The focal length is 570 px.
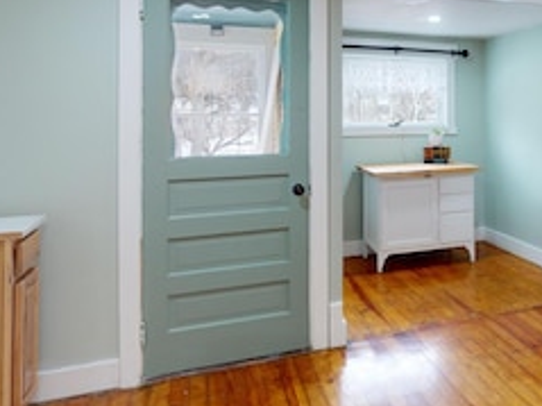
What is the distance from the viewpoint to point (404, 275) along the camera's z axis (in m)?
4.65

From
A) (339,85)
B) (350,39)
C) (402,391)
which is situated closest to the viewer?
(402,391)

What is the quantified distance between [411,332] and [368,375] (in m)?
0.60

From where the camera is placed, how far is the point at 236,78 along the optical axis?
3.19 metres

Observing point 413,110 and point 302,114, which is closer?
point 302,114

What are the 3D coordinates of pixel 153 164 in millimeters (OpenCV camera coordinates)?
(-524, -198, 3093)

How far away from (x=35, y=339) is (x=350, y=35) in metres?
3.57

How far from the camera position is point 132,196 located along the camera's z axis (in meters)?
3.09

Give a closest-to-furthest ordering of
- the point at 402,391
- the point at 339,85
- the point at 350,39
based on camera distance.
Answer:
the point at 402,391 → the point at 339,85 → the point at 350,39

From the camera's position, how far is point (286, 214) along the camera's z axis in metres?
3.24

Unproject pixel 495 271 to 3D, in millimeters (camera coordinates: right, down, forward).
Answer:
(1881, 589, 4529)

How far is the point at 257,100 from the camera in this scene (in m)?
3.21

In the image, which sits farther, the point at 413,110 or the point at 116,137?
the point at 413,110

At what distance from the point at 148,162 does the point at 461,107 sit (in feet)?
11.4

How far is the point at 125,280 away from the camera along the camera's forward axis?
3129 mm

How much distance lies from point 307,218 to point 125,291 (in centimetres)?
94

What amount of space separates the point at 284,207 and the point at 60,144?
3.53 ft

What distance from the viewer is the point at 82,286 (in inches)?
123

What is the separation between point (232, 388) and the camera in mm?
3013

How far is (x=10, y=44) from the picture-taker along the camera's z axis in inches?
116

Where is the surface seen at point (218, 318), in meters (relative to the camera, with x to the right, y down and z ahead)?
(-0.22, 0.60, 3.25)

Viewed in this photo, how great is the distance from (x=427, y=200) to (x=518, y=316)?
1.52m
